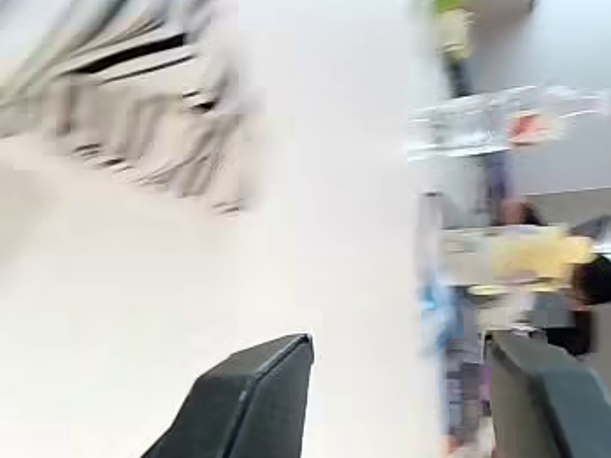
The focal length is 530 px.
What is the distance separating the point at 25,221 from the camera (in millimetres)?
154

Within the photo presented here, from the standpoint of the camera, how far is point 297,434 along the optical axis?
0.088 m

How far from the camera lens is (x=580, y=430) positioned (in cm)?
5.6

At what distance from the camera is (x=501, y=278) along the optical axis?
65.1 centimetres

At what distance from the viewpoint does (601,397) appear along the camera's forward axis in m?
0.061

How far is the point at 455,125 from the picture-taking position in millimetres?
688

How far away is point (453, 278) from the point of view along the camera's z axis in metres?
0.671

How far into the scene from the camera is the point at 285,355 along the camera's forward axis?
8.6 cm

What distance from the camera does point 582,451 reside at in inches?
2.11
